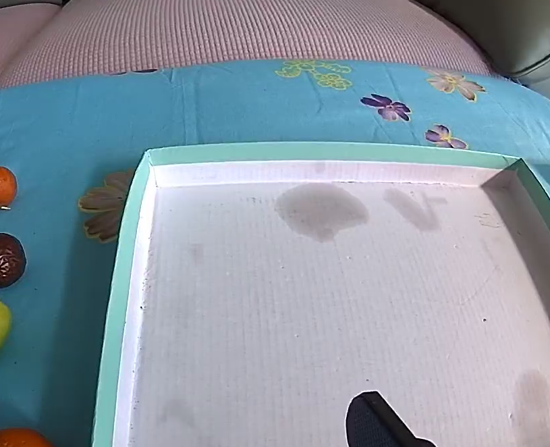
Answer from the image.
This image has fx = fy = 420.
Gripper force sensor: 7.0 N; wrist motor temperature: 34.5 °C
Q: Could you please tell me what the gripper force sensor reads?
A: The gripper force sensor reads 7.0 N.
Q: Please report the distance between the lens and the empty shallow box at <117, 284>.
A: Looking through the camera, the empty shallow box at <117, 284> is about 18.5 cm away.
Q: The point at <191, 32> — depth?
A: The estimated depth of the point at <191, 32> from the camera is 48.6 cm.
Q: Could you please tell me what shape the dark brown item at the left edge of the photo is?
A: Roundish, partly cut off
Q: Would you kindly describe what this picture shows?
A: A shallow white box with a pale green rim sits on a blue flowered cloth, with a few roundish, fruit-like items at the left, a pink ribbed surface behind, and a dark gripper tip at the bottom.
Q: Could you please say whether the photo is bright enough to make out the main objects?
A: Yes, the scene is bright enough to see the main objects clearly.
